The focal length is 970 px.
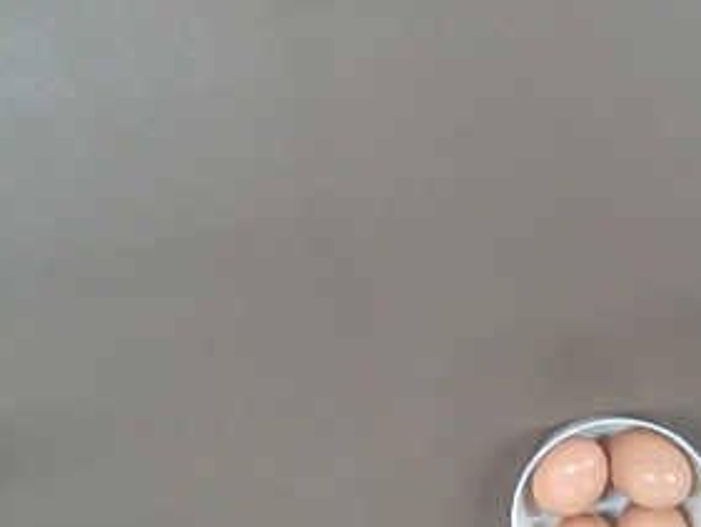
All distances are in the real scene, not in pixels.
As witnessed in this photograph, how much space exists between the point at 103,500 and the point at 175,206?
18.9 centimetres

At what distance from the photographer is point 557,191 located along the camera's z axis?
0.551 metres

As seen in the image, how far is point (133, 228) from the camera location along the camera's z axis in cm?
58.1

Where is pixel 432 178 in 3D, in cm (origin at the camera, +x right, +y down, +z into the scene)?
(4.9, -4.9, 55.8)

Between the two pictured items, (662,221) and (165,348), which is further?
(165,348)

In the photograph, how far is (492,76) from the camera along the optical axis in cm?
54.6

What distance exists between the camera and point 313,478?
23.32 inches

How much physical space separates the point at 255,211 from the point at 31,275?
0.140m

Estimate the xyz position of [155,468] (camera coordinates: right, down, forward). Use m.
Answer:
(-0.117, 0.125, 0.601)

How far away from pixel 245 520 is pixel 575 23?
13.99 inches

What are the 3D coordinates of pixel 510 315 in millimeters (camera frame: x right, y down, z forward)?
(95, 31, 564)

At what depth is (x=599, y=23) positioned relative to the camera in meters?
0.536

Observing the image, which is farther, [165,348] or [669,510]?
[165,348]

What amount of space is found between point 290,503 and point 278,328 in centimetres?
11.0

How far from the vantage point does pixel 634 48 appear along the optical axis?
0.535 meters

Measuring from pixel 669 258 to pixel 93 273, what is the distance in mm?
339

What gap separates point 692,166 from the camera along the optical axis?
54.1 cm

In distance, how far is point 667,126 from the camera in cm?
53.9

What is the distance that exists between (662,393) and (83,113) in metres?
0.375

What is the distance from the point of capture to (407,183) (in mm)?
560

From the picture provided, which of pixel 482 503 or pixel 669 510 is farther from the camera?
pixel 482 503
